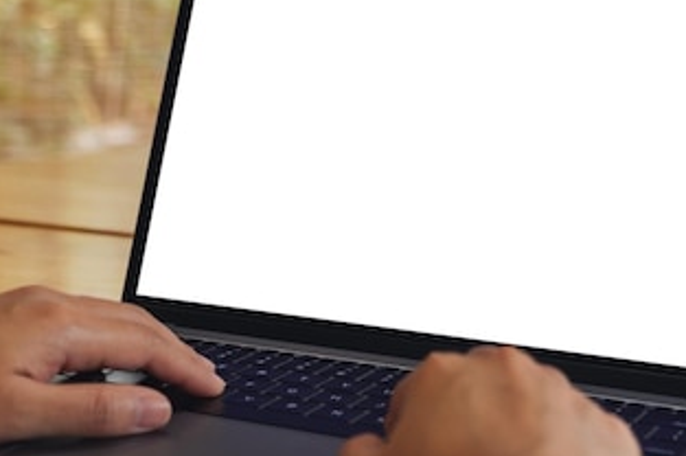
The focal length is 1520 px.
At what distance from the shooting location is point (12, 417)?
2.29ft

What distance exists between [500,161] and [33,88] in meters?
3.98

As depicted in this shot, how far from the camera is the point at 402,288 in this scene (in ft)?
2.91

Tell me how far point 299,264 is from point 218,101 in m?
0.13

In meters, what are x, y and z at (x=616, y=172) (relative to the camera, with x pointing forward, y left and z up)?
(0.85, -0.15, 0.03)

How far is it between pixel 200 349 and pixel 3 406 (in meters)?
0.20

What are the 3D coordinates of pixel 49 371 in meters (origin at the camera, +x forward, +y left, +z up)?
(0.73, 0.14, -0.07)

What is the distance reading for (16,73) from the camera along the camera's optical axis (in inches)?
186

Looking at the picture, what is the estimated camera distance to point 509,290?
2.81 feet

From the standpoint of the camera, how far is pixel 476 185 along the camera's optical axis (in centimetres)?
89

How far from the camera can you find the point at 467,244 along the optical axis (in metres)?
0.88

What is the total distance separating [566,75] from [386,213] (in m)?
0.13

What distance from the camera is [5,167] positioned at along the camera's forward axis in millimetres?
1816

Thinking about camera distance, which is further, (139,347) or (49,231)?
(49,231)

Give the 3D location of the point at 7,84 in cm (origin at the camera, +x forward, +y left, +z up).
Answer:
(474, 105, 45)

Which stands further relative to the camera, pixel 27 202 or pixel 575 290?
pixel 27 202

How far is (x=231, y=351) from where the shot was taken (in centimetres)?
88

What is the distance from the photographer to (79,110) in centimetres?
463

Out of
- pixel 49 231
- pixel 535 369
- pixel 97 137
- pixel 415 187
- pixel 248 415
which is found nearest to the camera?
pixel 535 369

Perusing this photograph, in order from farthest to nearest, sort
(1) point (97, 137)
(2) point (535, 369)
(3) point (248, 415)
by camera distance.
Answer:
(1) point (97, 137)
(3) point (248, 415)
(2) point (535, 369)

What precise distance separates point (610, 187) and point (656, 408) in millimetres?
139

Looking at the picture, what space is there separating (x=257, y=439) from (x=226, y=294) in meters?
0.23
